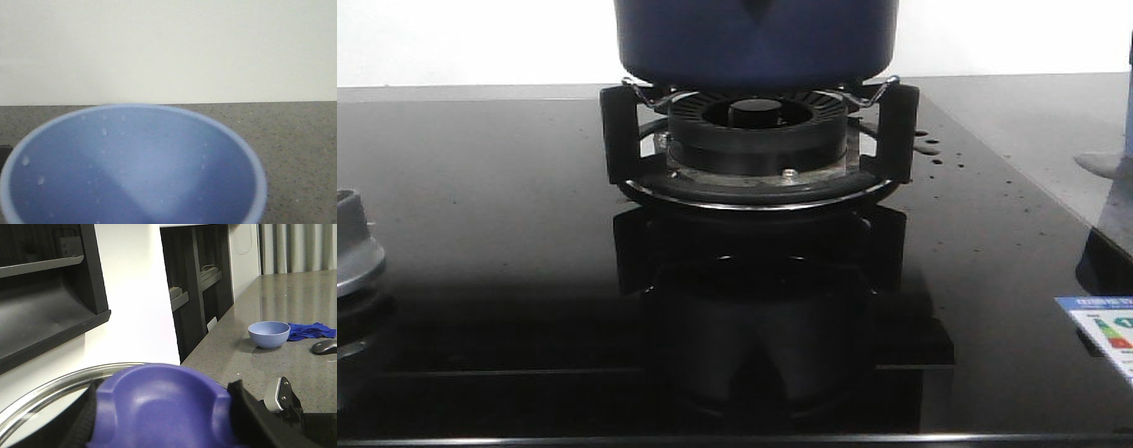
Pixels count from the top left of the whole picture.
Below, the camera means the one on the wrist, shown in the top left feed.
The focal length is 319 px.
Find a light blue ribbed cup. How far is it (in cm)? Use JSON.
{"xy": [133, 208], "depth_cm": 14.9}
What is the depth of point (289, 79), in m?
0.397
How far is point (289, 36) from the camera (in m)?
0.369
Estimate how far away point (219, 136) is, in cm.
11.6
